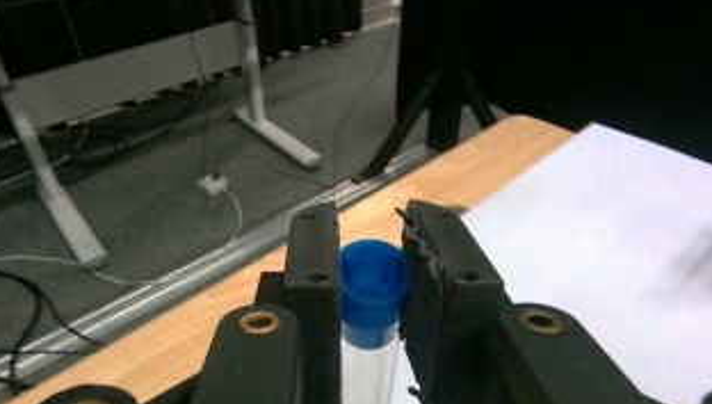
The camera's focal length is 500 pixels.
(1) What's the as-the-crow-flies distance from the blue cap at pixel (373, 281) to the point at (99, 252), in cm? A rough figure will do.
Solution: The straight-line distance between the blue cap at pixel (373, 281) and the point at (99, 252) is 138 cm.
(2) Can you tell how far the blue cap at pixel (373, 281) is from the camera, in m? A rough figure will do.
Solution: Relative to the camera, the blue cap at pixel (373, 281) sits at a depth of 0.09 m.
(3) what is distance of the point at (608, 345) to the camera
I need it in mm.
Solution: The range from the camera to the point at (608, 345) is 356 mm.
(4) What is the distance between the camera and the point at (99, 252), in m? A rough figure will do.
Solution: Along the camera's viewing axis, the point at (99, 252) is 1.28 m out.
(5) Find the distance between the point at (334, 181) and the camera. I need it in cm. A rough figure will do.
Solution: The depth of the point at (334, 181) is 161 cm.
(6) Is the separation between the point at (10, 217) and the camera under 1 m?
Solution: no
